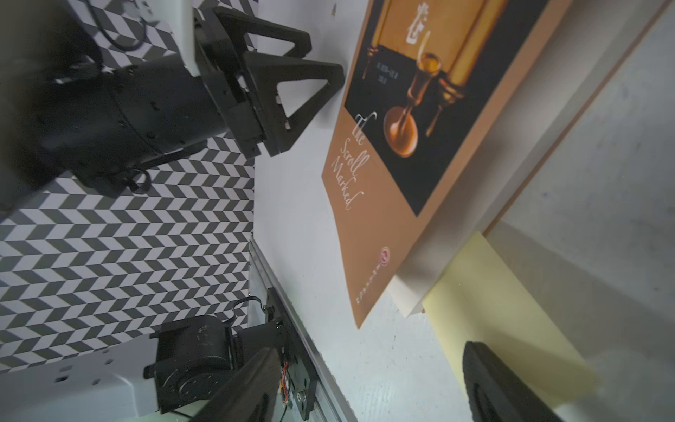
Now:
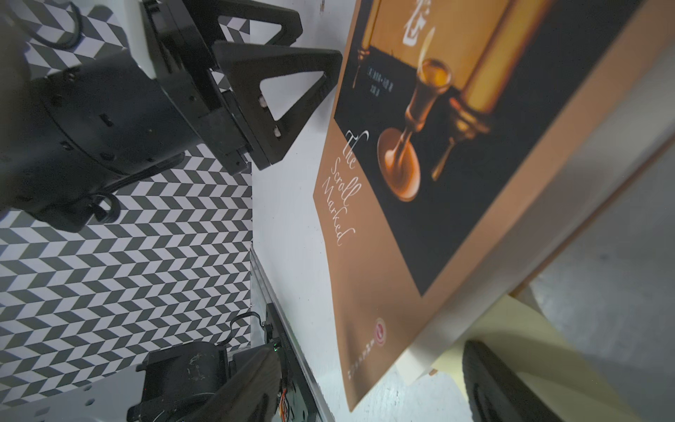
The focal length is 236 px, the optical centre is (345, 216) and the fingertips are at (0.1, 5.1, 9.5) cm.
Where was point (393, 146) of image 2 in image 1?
[397, 119]
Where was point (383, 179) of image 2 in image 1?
[388, 145]
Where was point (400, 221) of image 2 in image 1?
[403, 173]
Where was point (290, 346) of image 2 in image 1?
[291, 324]
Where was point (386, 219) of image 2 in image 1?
[391, 175]
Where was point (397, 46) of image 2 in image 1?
[401, 44]
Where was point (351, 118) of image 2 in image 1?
[360, 106]
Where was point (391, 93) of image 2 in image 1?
[396, 80]
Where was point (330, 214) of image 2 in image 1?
[340, 187]
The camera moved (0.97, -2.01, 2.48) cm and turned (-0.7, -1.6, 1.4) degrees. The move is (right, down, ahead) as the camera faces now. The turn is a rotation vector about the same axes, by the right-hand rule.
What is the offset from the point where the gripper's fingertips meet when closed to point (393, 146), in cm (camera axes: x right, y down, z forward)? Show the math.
In image 1: (397, 119)
Lens distortion: small, but non-square pixels can throw off triangulation
Depth ≈ 9.5 cm
Right of the camera = (x - centre x) · depth / focal length = (393 - 345) · 9.5 / 236 = 1.9 cm
Down from the camera = (y - centre y) · depth / focal length = (146 - 216) · 9.5 / 236 = -2.8 cm
From the fingertips = (right, down, depth) - fingertips = (1.9, -2.8, 9.5) - (0.1, 5.1, 9.5) = (1.8, -7.9, 0.0) cm
Would the fingertips close on that exact spot? no
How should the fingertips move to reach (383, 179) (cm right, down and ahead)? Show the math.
In image 1: (388, 145)
Lens distortion: small, but non-square pixels can throw off triangulation
Depth ≈ 10.3 cm
Right of the camera = (x - centre x) · depth / focal length = (383 - 345) · 10.3 / 236 = 1.7 cm
Down from the camera = (y - centre y) · depth / focal length = (179 - 216) · 10.3 / 236 = -1.6 cm
From the fingertips = (right, down, depth) - fingertips = (1.7, -1.6, 10.3) - (0.1, 5.1, 9.5) = (1.6, -6.7, 0.8) cm
Would the fingertips close on that exact spot? no
